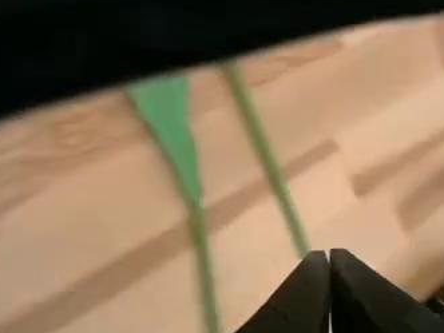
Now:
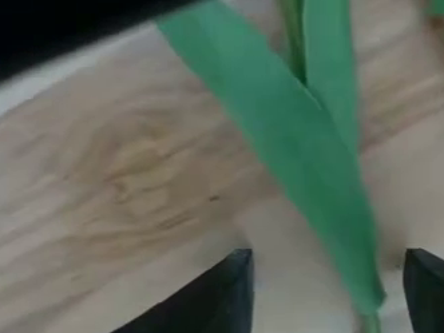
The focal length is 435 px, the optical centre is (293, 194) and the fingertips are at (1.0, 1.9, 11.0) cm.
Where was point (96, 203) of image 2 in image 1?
[43, 138]
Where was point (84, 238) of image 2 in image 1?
[35, 159]
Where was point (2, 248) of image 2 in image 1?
out of view
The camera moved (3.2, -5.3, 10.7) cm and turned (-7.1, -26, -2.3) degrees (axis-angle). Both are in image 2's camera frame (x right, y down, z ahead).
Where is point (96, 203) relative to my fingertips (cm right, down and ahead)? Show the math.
Same point in image 1: (43, 138)
Lens distortion: small
Without the rotation = (43, 138) rotated by (7.1, 26, 2.3) degrees = (264, 87)
Shift in x = 264 - 96 = 168 px
Pixels from centre = 264 - 293 = -29 px
Depth = (focal length × move right - pixels from centre × move ahead) / shift = (435 × 3.2 - (-29) × 10.7) / 168 = (1392 - (-310.3)) / 168 = 1702.3 / 168 = 10.1 cm
Right of the camera = (x - centre x) × depth / focal length = (96 - 293) × 10.1 / 435 = -4.6 cm
Down from the camera = (y - centre y) × depth / focal length = (203 - 194) × 10.1 / 435 = 0.2 cm
Offset = (right, down, depth) - fingertips = (-4.6, 0.2, 10.1) - (1.0, 1.9, 11.0) = (-5.6, -1.7, -0.9) cm
If I closed now, would that point be between the fingertips? no
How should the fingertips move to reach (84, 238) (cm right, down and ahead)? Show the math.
Same point in image 1: (35, 159)
Lens distortion: small
Without the rotation = (35, 159) rotated by (7.1, 26, 2.3) degrees = (258, 106)
Shift in x = 258 - 84 = 174 px
Pixels from centre = 258 - 293 = -35 px
Depth = (focal length × move right - pixels from centre × move ahead) / shift = (435 × 3.2 - (-35) × 10.7) / 174 = (1392 - (-374.5)) / 174 = 1766.5 / 174 = 10.2 cm
Right of the camera = (x - centre x) × depth / focal length = (84 - 293) × 10.2 / 435 = -4.9 cm
Down from the camera = (y - centre y) × depth / focal length = (238 - 194) × 10.2 / 435 = 1.0 cm
Offset = (right, down, depth) - fingertips = (-4.9, 1.0, 10.2) - (1.0, 1.9, 11.0) = (-5.9, -0.9, -0.8) cm
If I closed now, would that point be between the fingertips? no
